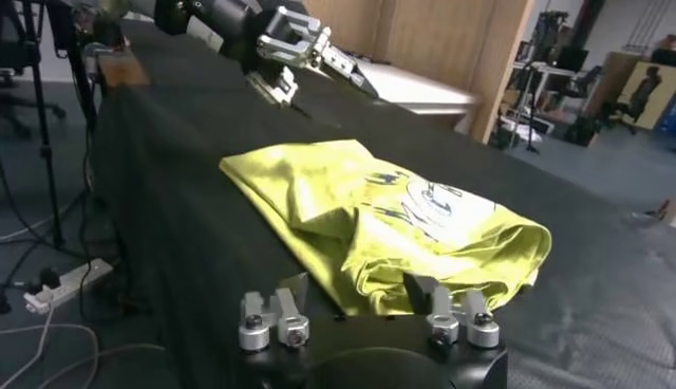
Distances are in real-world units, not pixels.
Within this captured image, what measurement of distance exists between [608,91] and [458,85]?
4683mm

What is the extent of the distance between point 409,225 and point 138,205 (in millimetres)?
283

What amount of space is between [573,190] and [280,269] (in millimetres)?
493

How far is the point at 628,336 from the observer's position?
0.274m

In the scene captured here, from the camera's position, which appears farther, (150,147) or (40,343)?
(40,343)

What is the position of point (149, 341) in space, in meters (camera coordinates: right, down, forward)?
(-0.556, 0.412, 1.005)

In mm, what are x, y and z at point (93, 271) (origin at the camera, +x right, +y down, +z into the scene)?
(-828, 238, 1155)

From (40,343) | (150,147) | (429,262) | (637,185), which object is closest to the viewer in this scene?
(429,262)

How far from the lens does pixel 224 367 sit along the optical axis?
23.2 centimetres

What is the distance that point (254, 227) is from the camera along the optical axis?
0.318m

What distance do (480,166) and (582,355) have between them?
36.8 cm

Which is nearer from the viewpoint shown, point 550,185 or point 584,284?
point 584,284

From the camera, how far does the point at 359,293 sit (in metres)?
0.239

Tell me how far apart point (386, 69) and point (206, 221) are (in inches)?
56.43

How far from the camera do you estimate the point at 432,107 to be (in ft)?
3.806

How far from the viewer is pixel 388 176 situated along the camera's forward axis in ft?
1.162

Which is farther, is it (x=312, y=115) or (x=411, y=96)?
(x=411, y=96)

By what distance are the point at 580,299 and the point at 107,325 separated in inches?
47.22

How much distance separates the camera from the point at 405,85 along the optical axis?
4.185 feet

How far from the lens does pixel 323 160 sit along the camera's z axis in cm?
38.9

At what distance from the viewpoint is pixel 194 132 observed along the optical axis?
1.633 ft

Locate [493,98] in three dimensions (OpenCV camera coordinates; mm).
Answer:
(542, -357, 1224)

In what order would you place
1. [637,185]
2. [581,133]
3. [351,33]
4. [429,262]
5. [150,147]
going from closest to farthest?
[429,262], [150,147], [351,33], [637,185], [581,133]
